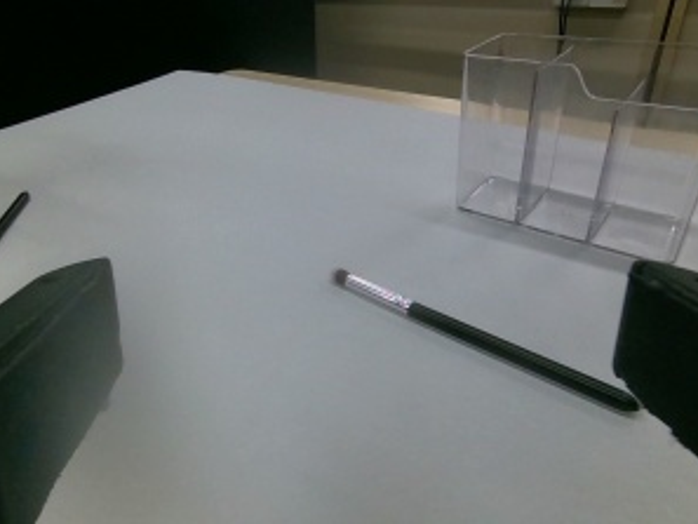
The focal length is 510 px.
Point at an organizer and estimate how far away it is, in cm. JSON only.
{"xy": [595, 113], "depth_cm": 25.5}
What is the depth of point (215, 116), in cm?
54.2
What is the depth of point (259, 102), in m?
0.570
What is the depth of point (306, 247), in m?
0.315
